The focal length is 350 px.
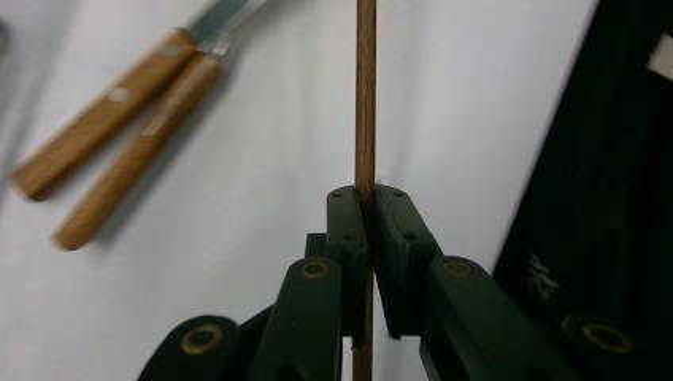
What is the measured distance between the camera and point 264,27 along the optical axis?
155mm

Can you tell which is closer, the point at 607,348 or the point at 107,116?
the point at 607,348

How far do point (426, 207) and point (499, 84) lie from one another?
6.2cm

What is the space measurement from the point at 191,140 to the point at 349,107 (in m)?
0.073

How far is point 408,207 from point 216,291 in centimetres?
10.2

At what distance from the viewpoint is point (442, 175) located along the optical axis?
0.148 m

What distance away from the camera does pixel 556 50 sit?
14.8cm

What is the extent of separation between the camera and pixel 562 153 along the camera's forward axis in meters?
0.151

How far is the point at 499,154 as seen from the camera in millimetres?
148

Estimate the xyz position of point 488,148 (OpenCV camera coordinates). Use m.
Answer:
(0.065, -0.018, 0.148)

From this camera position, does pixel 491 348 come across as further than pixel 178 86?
No

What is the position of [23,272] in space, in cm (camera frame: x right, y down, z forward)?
(-14.3, 3.7, 15.6)

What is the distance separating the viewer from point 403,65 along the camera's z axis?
0.151 metres

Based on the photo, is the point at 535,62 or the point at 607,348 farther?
the point at 535,62

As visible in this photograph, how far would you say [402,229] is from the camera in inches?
3.08

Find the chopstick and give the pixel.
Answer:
(365, 96)

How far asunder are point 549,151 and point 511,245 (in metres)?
0.044

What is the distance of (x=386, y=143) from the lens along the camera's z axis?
0.493ft
